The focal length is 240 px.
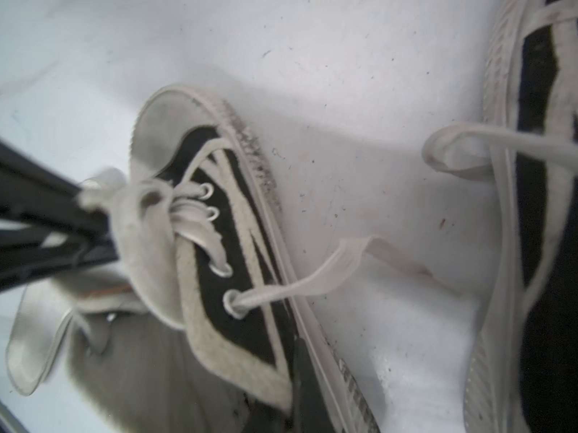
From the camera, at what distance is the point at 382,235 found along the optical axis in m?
0.139

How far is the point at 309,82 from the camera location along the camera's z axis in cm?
15.2

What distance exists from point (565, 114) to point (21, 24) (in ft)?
1.432

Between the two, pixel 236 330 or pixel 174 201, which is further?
pixel 174 201

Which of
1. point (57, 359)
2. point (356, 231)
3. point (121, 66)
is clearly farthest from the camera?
point (57, 359)

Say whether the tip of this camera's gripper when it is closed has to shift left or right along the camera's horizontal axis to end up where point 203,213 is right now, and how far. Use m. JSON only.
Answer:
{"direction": "left", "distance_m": 0.037}

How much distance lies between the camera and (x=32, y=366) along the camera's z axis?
0.812 ft

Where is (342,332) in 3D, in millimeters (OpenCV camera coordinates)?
(32, 66, 149)

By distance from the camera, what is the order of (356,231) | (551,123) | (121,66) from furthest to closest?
(121,66), (356,231), (551,123)

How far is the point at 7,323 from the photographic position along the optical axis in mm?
262

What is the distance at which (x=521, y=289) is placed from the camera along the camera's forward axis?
0.086m

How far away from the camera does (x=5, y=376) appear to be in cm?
26.4

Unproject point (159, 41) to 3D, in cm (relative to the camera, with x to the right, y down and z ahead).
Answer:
(-10.2, -12.9, 19.1)

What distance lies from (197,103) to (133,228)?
0.267 feet

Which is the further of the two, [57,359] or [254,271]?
[57,359]

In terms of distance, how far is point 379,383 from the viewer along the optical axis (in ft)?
0.466

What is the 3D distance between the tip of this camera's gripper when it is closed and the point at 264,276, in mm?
30

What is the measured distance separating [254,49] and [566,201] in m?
0.173

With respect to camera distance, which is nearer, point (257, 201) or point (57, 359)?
point (257, 201)

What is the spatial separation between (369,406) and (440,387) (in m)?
0.041

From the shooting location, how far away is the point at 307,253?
0.153 meters

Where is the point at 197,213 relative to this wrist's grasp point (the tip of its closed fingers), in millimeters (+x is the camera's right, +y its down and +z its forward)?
(-39, -51, 7)

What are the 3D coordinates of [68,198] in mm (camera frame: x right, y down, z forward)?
(-79, -6, 86)

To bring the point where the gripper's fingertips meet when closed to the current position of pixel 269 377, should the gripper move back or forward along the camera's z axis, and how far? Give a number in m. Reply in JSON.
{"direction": "back", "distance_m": 0.020}

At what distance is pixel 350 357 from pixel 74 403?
267 mm

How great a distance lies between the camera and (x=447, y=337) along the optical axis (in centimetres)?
13.1

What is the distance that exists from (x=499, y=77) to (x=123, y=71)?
0.840 feet
